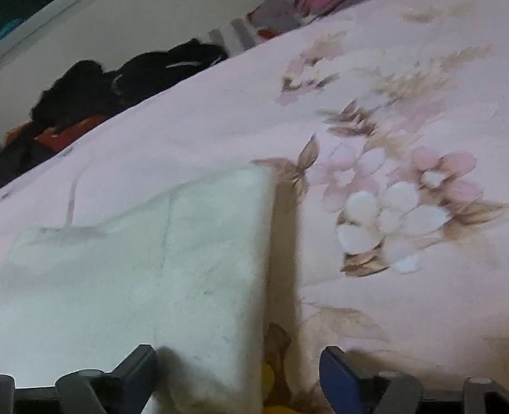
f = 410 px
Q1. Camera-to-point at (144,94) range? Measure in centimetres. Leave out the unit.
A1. 115.0

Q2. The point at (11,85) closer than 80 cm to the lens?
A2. No.

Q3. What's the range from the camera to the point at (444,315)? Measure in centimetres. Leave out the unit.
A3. 15.8

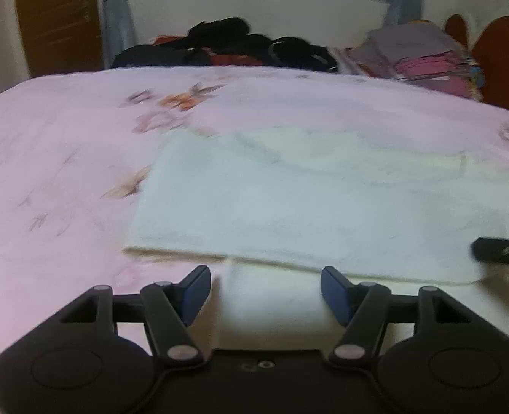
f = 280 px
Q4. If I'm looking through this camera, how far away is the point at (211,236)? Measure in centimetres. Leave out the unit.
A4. 20.1

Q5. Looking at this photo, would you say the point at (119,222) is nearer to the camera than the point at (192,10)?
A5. Yes.

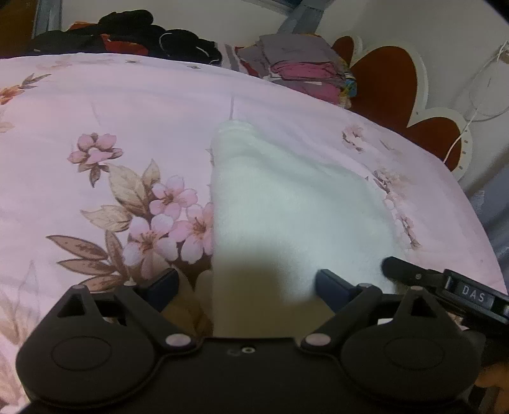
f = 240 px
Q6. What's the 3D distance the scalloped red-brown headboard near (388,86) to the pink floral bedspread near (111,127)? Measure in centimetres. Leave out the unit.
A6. 141.0

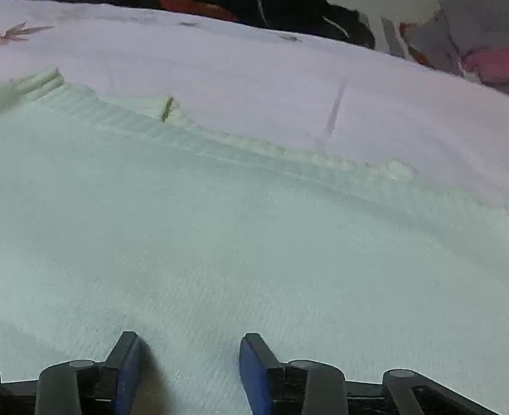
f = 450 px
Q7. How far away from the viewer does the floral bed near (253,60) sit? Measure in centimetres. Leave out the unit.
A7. 37.5

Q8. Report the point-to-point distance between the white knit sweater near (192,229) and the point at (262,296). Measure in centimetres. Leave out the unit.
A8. 4.8

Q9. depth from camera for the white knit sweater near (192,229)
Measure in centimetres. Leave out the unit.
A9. 21.2

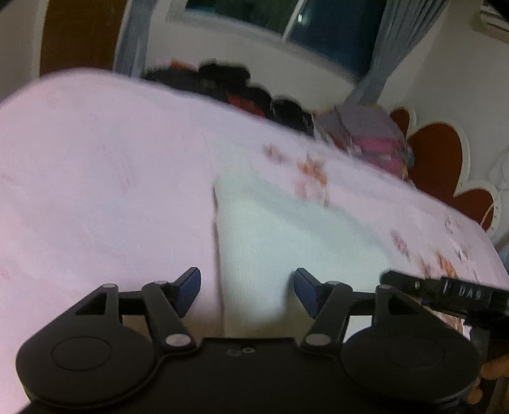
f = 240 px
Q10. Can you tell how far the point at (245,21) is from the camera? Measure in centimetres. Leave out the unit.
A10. 130.1

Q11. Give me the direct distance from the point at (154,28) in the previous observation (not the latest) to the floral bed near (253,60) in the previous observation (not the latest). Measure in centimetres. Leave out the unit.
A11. 11.0

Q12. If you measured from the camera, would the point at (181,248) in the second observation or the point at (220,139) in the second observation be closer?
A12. point at (181,248) in the second observation

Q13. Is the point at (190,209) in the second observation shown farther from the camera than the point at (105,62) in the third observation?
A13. No.

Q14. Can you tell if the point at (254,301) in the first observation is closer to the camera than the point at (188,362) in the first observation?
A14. No.

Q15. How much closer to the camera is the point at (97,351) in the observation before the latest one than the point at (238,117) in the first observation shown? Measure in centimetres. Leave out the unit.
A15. 19.6

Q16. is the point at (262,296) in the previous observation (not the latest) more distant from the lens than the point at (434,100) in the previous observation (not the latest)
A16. No.

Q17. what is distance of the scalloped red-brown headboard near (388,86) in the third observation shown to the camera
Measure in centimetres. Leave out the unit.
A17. 102.6

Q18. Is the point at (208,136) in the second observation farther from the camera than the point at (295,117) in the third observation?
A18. No.

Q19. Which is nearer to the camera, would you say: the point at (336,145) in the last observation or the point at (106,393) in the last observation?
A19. point at (106,393) in the last observation

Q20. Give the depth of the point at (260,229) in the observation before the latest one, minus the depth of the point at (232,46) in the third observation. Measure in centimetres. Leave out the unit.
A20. -114.5

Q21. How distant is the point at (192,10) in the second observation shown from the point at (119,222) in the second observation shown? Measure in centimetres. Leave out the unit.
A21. 179.4

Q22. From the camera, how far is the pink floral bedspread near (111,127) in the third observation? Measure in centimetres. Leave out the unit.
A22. 19.4

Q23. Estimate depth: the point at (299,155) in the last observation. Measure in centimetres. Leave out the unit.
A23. 42.0

